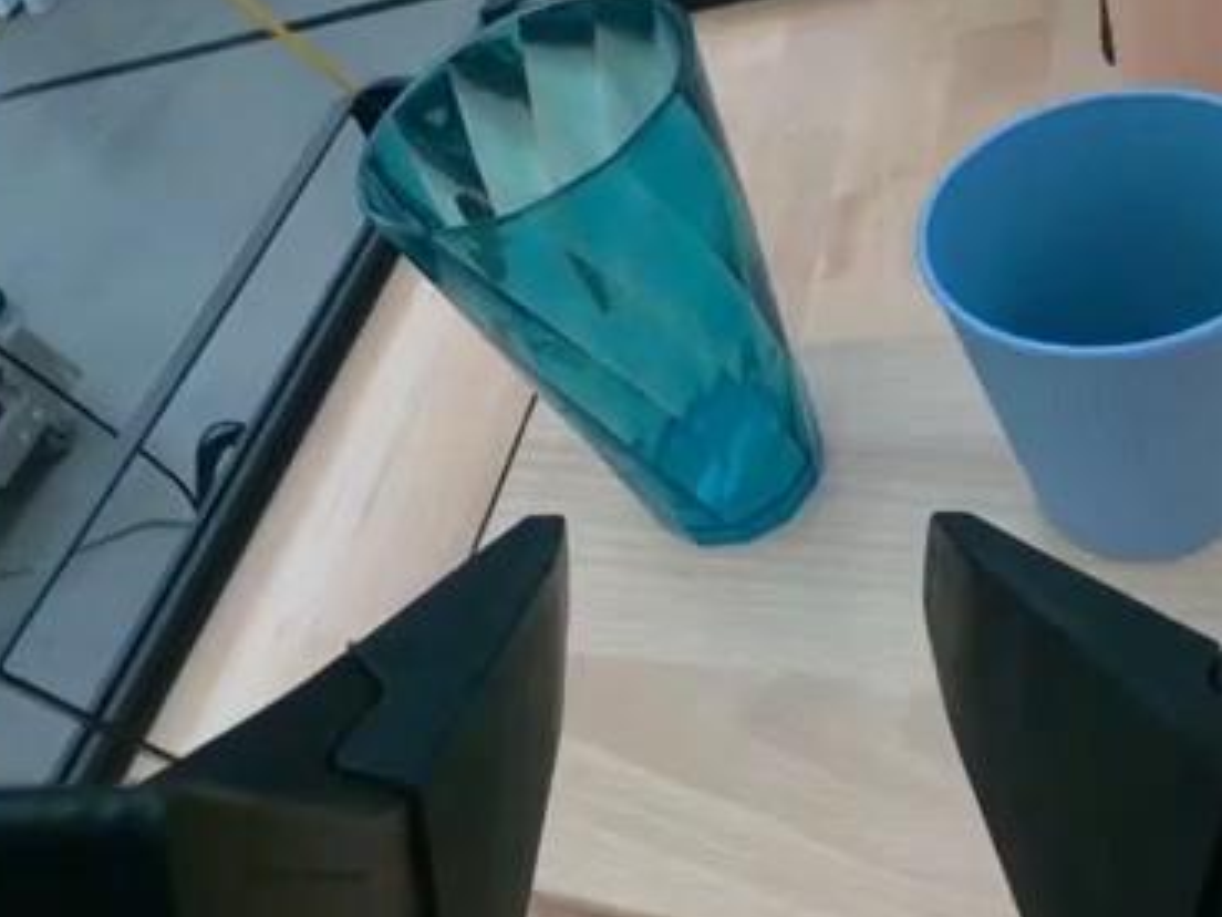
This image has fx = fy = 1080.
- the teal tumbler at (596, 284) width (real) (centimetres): 7.4
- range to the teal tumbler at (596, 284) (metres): 0.250
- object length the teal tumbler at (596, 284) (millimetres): 149
